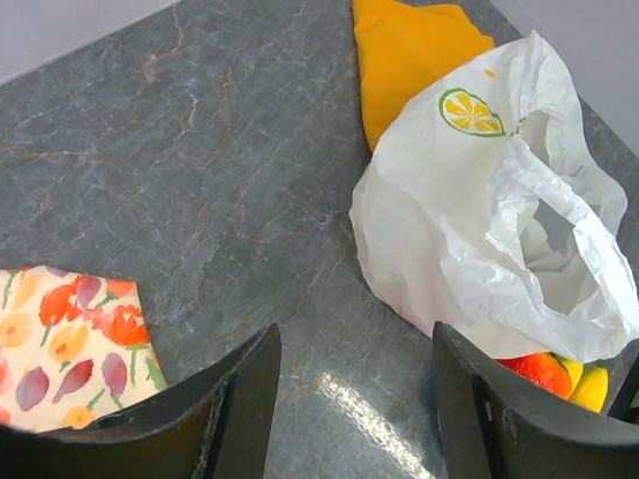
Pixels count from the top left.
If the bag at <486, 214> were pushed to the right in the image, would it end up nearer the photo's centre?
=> No
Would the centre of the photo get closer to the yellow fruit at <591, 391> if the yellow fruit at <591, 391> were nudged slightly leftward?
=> Yes
